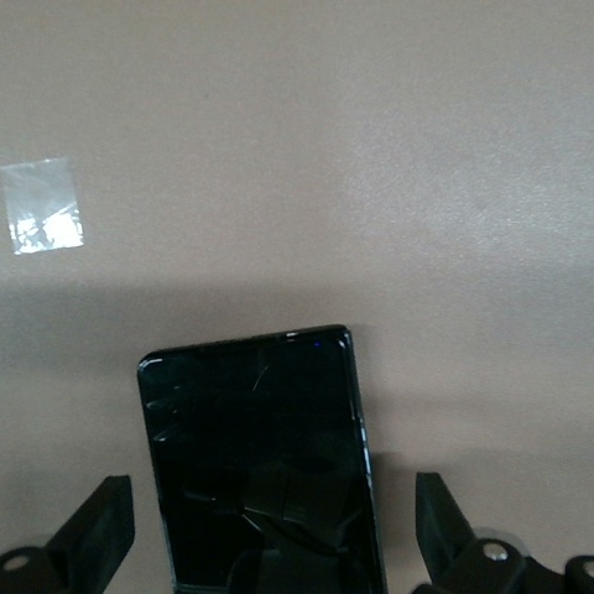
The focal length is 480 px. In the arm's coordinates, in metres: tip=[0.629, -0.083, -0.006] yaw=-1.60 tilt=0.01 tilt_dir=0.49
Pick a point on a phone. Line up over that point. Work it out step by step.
Phone: at (260, 459)
Going straight down, the gripper lands at: (276, 483)
Offset right in the picture ≈ -0.003 m
Offset up in the picture ≈ 0.015 m
Picture right, in the arm's axes = (cos(yaw), sin(yaw)) = (cos(-1.60), sin(-1.60)) = (-0.029, -1.000)
Picture up, in the arm's axes = (-sin(yaw), cos(yaw)) = (1.000, -0.029)
Move = offset right × picture right + offset up × picture up = -0.003 × (-0.029, -1.000) + 0.015 × (1.000, -0.029) = (0.015, 0.003) m
Target = tip + move = (0.629, -0.083) + (0.015, 0.003) = (0.644, -0.080) m
Distance to move = √(0.015² + 0.003²) = 0.015 m
Lined up before the move (within 0.02 m)? 0.015 < 0.02, so yes
